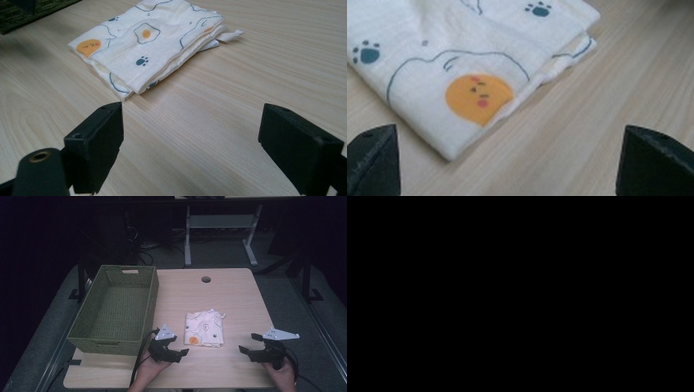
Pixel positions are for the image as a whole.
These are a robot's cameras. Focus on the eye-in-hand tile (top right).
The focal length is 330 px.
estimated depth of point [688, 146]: 210 mm
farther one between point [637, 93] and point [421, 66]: Point [637, 93]
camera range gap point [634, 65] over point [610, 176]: 65 mm
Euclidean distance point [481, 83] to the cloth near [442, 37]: 39 mm
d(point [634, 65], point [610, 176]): 97 mm
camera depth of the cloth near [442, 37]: 195 mm
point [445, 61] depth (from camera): 185 mm
